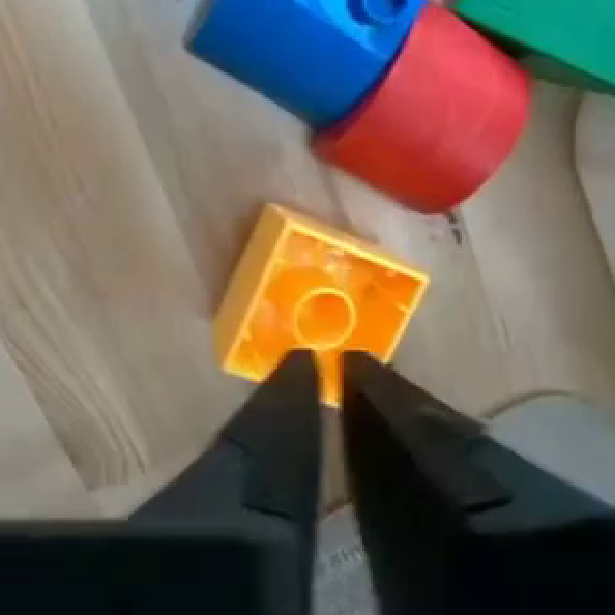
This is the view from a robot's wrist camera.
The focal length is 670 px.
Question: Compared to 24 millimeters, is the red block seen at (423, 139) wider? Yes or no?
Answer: Yes.

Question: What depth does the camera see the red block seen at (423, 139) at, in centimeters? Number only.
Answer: 13

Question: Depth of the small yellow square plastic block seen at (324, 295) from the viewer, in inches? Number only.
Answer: 5

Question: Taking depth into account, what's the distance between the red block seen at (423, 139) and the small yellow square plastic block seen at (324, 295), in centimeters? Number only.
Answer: 4

